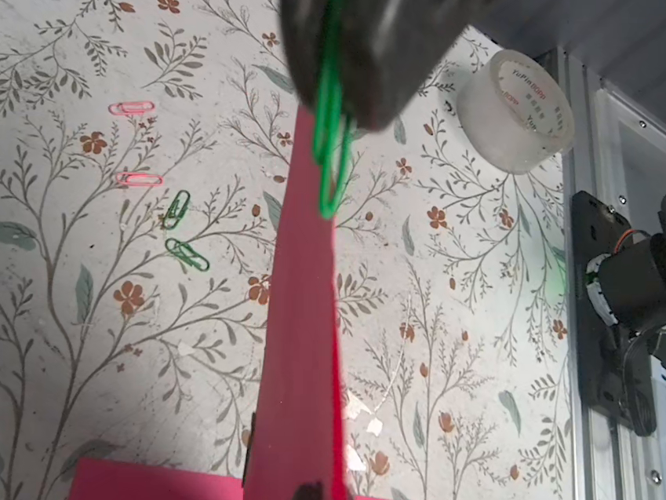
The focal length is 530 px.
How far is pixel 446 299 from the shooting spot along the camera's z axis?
38.8 cm

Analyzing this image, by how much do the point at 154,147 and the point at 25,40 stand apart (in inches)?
3.77

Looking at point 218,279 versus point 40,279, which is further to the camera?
point 218,279

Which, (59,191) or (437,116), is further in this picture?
(437,116)

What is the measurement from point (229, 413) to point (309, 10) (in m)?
0.25

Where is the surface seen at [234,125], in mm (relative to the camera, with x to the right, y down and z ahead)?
(-68, -80, 355)

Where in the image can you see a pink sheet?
(292, 352)

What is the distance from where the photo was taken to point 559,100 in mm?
493

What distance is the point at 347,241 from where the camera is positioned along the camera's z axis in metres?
0.37

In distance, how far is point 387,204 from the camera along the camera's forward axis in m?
0.40

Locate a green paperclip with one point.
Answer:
[331, 158]

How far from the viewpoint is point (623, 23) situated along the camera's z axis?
0.59m

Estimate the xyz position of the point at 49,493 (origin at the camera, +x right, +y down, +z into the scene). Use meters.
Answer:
(-0.123, 0.098, 0.233)

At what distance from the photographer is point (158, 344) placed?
10.95 inches

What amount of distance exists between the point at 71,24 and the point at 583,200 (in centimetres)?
45.4

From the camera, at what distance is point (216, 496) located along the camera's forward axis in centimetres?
26.5

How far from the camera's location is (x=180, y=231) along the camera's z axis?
30.8 centimetres

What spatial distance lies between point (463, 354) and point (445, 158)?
159 mm

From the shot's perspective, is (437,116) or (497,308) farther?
(437,116)
